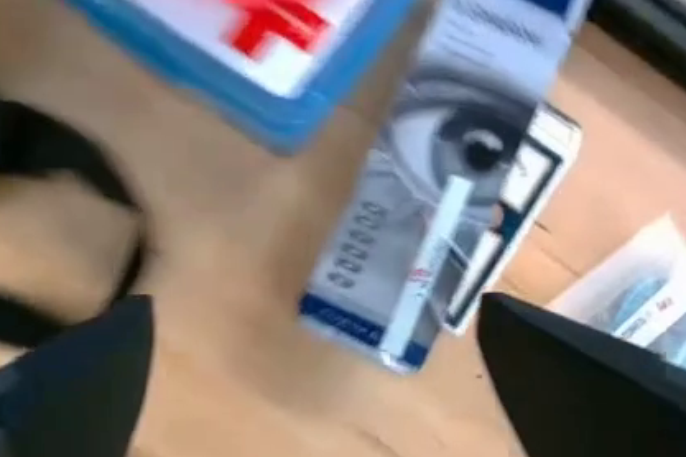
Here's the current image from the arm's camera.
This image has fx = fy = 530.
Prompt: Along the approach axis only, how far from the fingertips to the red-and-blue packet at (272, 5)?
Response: 98 mm

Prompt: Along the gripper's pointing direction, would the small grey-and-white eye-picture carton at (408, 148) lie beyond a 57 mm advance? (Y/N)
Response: Y

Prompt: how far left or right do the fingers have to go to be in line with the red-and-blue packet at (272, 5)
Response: left 11 mm

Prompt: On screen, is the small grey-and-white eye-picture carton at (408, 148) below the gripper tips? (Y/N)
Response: N

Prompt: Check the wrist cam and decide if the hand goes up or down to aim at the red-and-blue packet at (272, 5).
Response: up

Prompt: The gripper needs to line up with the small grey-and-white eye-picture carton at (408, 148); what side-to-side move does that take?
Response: right 40 mm

